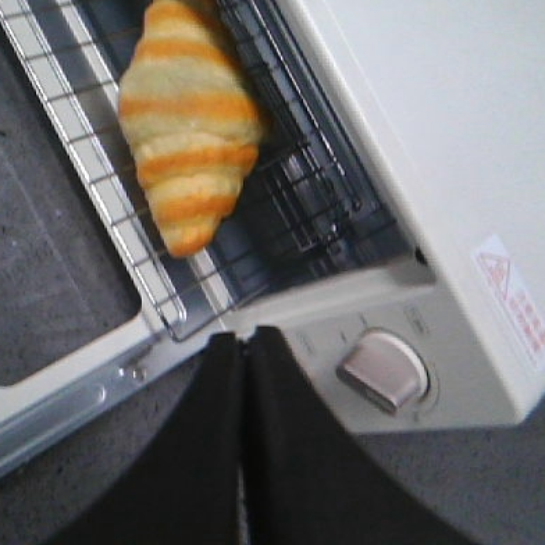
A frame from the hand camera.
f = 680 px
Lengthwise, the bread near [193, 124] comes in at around 113 mm.
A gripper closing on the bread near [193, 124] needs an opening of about 65 mm.
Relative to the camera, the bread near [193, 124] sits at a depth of 320 mm.
